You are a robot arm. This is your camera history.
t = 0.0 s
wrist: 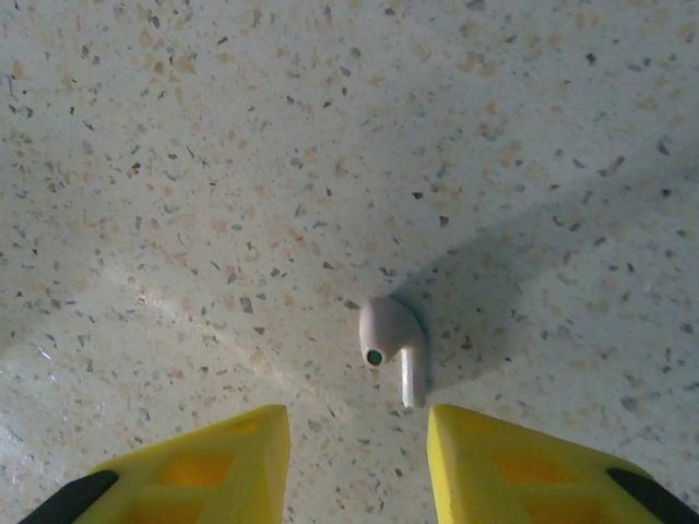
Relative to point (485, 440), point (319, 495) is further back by 0.057 m.
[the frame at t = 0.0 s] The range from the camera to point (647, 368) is 0.103 m.
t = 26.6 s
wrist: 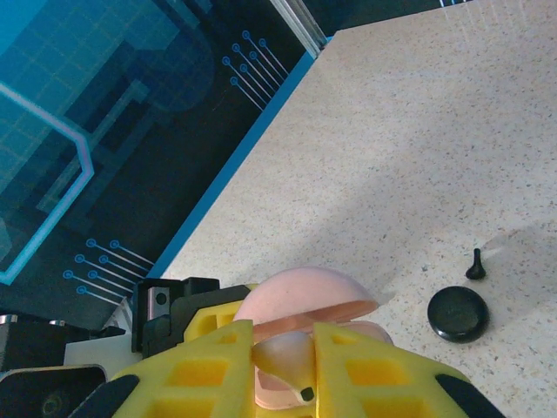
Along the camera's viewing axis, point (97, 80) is 0.607 m out.
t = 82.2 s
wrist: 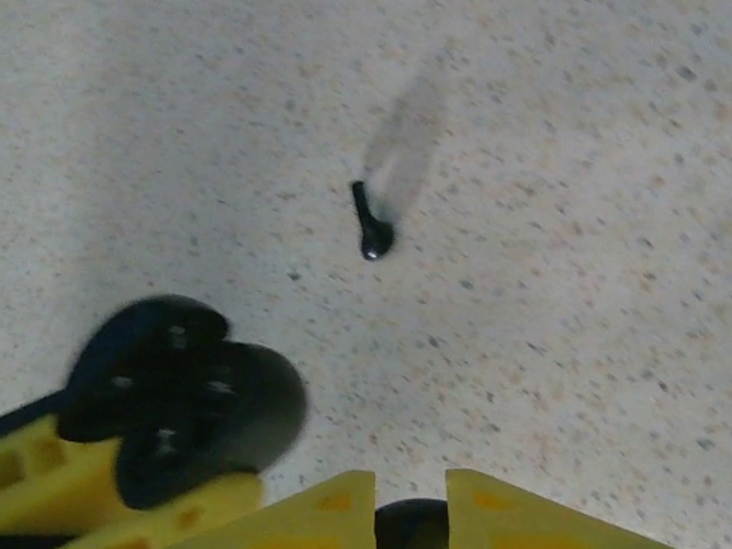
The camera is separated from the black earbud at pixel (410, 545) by 0.094 m.
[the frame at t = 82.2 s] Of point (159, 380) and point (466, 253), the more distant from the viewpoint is point (466, 253).
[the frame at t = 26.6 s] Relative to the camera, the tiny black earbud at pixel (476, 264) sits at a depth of 0.309 m.
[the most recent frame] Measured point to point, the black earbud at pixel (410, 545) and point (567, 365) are 0.122 m apart.
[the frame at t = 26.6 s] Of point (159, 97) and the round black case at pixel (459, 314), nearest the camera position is the round black case at pixel (459, 314).
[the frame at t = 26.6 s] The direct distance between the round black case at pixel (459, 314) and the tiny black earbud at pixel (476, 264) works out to 0.052 m.
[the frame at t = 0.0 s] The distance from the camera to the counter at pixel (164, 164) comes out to 0.106 m.
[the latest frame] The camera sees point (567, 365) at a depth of 0.198 m.
